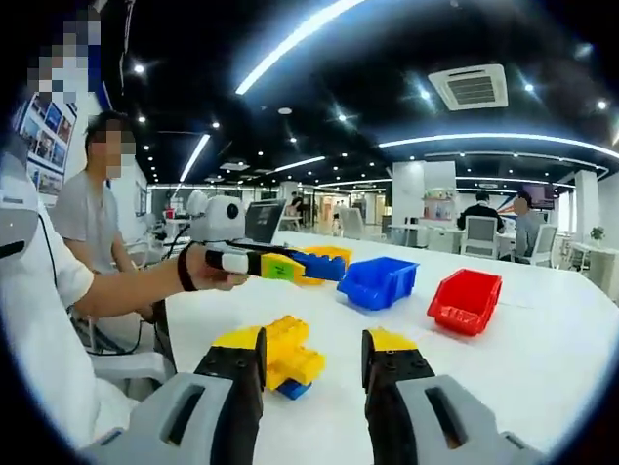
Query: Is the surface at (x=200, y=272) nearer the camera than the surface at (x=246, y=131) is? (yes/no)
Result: yes
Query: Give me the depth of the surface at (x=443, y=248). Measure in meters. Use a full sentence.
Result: Measured from the camera, the surface at (x=443, y=248) is 2.73 m away.
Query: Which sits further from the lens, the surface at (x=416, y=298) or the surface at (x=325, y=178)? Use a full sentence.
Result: Given the surface at (x=325, y=178) and the surface at (x=416, y=298), the farther one from the lens is the surface at (x=325, y=178).
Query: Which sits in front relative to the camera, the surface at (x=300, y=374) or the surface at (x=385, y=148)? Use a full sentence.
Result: In this photo, of the surface at (x=300, y=374) and the surface at (x=385, y=148), the one closer to the camera is the surface at (x=300, y=374).
